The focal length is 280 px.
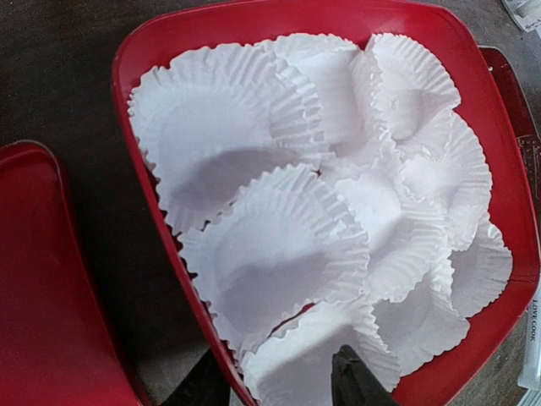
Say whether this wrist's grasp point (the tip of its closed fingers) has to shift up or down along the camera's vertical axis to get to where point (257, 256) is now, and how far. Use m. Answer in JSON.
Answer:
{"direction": "up", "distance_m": 0.037}

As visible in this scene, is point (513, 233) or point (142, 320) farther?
point (513, 233)

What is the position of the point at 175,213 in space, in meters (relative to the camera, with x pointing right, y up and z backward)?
(-0.034, -0.001, -0.091)

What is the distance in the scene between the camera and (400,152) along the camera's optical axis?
0.423 feet

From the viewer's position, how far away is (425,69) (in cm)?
13.9

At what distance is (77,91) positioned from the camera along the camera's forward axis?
0.355ft

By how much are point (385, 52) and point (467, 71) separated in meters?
0.053

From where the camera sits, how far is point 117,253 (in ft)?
0.367

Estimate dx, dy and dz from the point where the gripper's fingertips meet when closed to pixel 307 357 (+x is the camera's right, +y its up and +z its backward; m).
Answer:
(0.010, -0.001, -0.003)

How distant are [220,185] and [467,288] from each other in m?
0.141

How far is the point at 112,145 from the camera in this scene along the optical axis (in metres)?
0.114

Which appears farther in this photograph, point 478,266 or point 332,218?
point 478,266

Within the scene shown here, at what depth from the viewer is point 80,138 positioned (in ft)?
0.357

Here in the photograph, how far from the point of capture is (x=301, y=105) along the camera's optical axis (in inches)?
4.38

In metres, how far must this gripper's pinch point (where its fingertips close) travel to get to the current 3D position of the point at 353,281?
0.039

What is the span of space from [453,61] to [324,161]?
11.5cm

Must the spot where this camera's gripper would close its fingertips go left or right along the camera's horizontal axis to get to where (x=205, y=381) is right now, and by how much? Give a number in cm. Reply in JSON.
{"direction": "left", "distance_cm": 2.1}

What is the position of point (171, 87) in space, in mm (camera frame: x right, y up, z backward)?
(-41, 47, -97)

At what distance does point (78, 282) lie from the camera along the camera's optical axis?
0.103 metres

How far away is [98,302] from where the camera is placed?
0.102 meters

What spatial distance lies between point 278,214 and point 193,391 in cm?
6.5

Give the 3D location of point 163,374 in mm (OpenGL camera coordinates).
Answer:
(-54, -77, -113)

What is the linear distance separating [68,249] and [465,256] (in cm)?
20.3

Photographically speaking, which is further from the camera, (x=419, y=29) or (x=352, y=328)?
(x=419, y=29)

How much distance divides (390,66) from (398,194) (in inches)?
2.97
